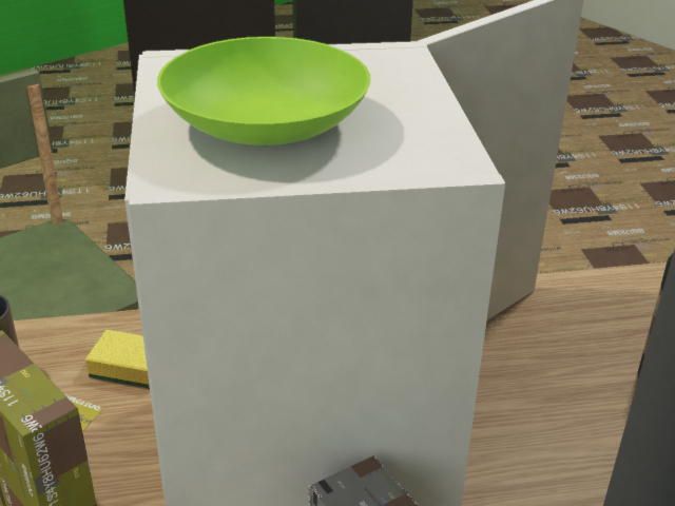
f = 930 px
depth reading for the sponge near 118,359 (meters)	1.223
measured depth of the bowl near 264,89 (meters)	0.871
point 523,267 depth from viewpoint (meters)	1.362
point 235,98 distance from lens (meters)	0.859
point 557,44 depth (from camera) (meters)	1.166
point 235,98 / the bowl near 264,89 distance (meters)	0.030
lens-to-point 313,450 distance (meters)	0.888
